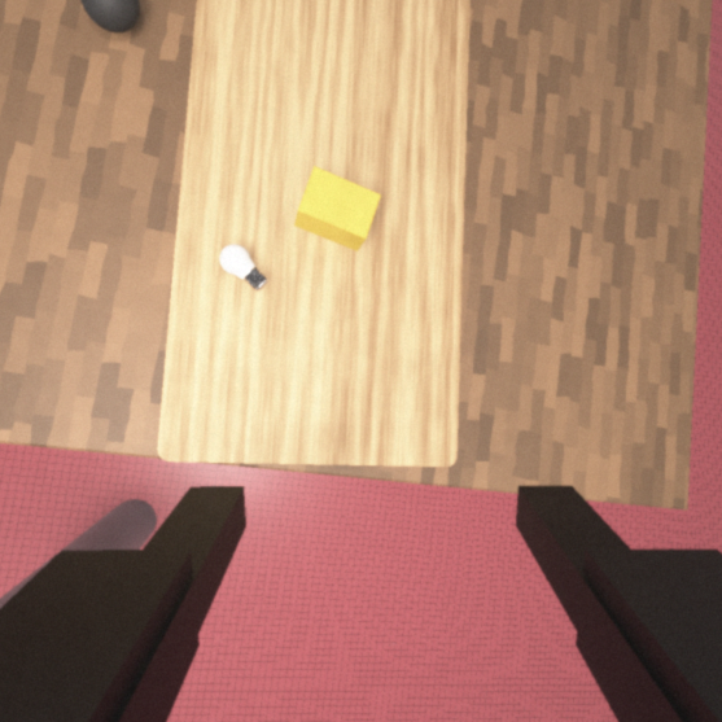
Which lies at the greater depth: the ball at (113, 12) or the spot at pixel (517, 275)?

the spot at pixel (517, 275)

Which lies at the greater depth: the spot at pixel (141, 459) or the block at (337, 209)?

the spot at pixel (141, 459)

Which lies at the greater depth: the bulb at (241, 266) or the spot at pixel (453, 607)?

the spot at pixel (453, 607)

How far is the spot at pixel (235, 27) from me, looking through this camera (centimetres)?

38.3 cm

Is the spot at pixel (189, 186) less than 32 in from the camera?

yes

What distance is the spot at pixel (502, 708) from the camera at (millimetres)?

1102 mm

